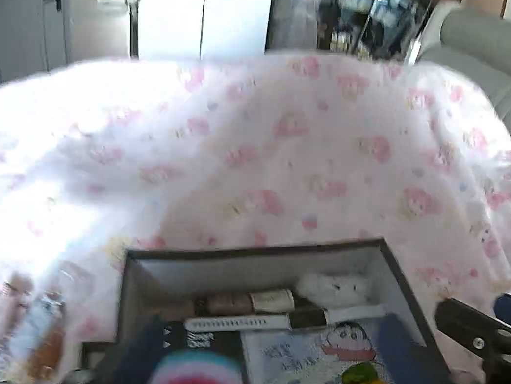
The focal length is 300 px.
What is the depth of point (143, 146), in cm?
60.4
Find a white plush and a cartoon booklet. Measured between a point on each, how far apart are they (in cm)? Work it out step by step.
White plush: pixel (334, 288), depth ≈ 34.2 cm
Cartoon booklet: pixel (300, 357), depth ≈ 30.3 cm
Offset across the image ≈ 8.1 cm
Depth offset = 34.2 - 30.3 = 3.9 cm
Distance = √(offset across the image² + depth offset²) = √(8.1² + 3.9²) = 9.0 cm
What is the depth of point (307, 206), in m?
0.527
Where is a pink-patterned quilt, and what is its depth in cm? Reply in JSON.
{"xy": [270, 160], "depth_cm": 61.0}
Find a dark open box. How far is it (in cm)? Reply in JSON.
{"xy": [256, 251], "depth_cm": 31.7}
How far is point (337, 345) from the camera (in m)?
0.316
